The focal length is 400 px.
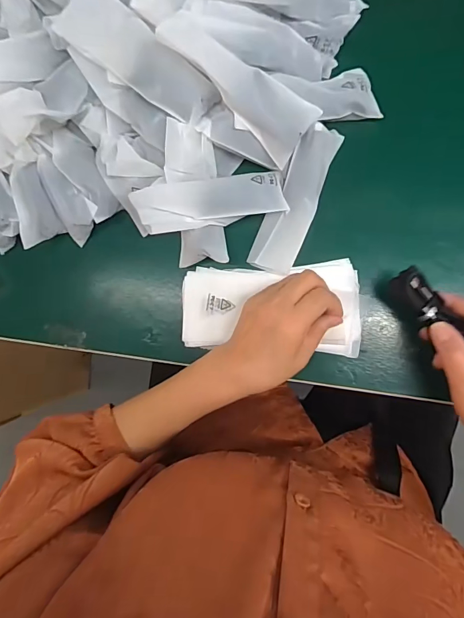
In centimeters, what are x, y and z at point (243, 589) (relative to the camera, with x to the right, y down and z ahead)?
(0.6, 15.4, 21.6)

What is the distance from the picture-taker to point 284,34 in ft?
1.196

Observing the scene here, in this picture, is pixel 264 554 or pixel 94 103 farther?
pixel 94 103

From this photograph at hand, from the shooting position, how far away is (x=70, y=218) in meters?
0.431

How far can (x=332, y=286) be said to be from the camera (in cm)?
38.4

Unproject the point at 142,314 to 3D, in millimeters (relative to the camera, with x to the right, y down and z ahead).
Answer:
(-100, 6, 446)

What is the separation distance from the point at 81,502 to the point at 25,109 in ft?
1.146

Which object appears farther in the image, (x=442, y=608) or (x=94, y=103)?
(x=94, y=103)

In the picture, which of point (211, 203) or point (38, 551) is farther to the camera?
point (211, 203)

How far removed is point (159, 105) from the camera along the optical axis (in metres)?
0.369

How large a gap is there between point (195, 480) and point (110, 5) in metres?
0.401

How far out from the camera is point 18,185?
42.9 cm

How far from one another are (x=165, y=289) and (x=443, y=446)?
0.400 meters

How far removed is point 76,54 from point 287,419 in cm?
42.1

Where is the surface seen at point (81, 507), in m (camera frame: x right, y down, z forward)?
(-0.109, 0.143, 0.286)

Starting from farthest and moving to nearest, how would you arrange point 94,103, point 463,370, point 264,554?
point 94,103 → point 463,370 → point 264,554

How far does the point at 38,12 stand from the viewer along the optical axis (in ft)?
1.310

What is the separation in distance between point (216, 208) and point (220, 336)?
0.424 feet

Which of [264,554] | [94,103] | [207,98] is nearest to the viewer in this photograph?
[264,554]

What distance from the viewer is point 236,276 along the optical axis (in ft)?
1.323

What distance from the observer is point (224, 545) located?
9.49 inches

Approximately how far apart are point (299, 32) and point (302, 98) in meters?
0.074

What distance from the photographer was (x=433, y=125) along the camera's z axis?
389 millimetres
